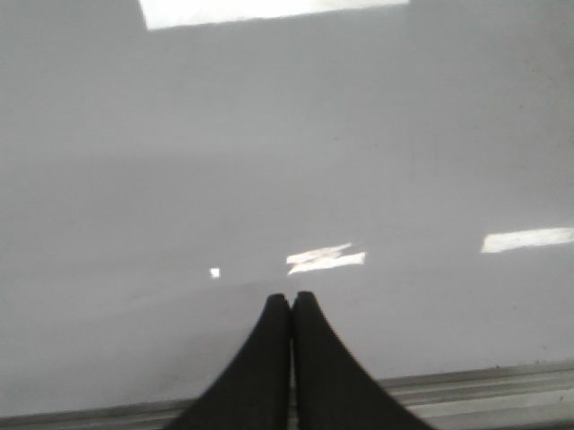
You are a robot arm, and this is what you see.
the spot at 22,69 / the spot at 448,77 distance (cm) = 15.6
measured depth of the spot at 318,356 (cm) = 8.1
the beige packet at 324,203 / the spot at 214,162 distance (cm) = not visible
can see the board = yes
